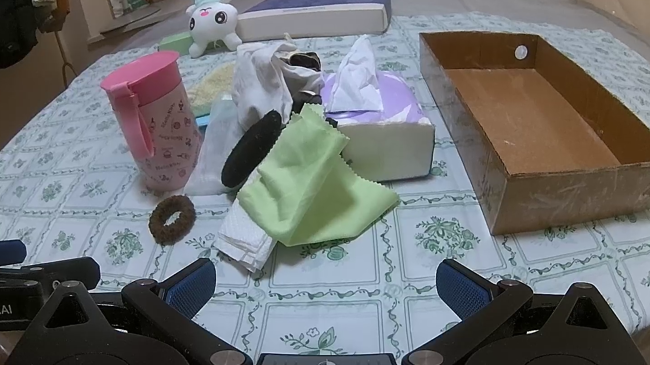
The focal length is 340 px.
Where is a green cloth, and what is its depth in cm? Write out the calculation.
Location: (314, 180)
Edges: (272, 147), (351, 238)
Size in the image = √((351 - 272)² + (238 - 147)²) = 121 px
Real size ≈ 9.6 cm
Depth = focal length × real size / size in the image = 340 × 9.6 / 121 = 27.0 cm
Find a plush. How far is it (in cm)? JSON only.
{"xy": [212, 15], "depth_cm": 64.2}
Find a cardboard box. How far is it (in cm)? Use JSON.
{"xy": [549, 126], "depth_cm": 35.4}
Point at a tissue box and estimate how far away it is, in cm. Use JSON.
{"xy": [386, 135], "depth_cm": 28.3}
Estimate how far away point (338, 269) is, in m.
0.252
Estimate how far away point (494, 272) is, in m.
0.227
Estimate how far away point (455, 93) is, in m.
0.318
